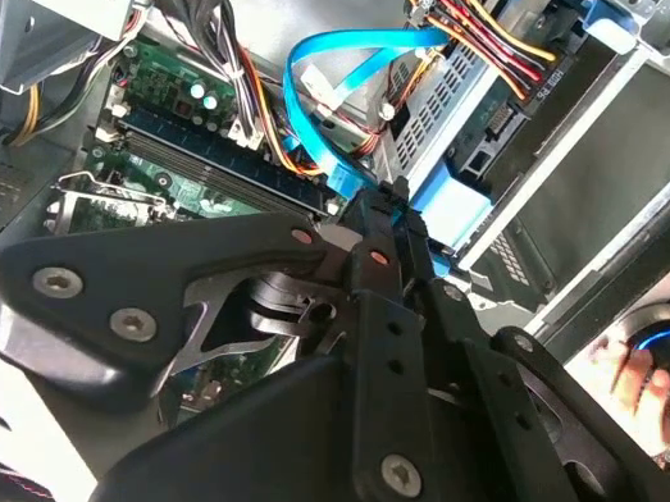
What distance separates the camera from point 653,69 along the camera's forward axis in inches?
9.51

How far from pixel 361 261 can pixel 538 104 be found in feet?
0.352

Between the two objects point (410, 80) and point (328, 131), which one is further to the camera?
point (328, 131)

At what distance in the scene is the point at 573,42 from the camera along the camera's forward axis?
16.8 cm

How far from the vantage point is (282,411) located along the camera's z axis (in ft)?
0.239

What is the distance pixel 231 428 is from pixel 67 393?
2.3 centimetres

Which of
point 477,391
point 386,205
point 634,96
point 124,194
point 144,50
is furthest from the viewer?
point 124,194

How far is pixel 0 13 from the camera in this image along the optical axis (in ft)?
0.515

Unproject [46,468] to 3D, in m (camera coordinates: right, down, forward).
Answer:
(-0.039, 0.030, 0.069)

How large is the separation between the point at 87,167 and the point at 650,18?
316 millimetres

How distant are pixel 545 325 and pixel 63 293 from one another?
20.1cm

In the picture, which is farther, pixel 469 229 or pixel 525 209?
pixel 525 209

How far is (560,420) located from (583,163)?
0.675 feet

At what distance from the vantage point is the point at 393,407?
0.073 m

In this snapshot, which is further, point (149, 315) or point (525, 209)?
point (525, 209)

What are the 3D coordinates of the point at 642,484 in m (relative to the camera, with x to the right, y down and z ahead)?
(0.053, 0.040, 0.085)

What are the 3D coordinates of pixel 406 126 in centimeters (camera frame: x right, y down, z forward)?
(3.4, -6.0, 24.2)

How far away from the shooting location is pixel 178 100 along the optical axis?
312mm

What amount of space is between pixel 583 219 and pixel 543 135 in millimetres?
86

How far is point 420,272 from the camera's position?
0.437 feet

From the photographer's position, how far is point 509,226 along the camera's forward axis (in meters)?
0.304

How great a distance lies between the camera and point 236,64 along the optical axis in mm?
245

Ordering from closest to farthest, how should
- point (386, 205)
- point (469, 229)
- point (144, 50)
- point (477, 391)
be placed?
point (477, 391), point (386, 205), point (469, 229), point (144, 50)
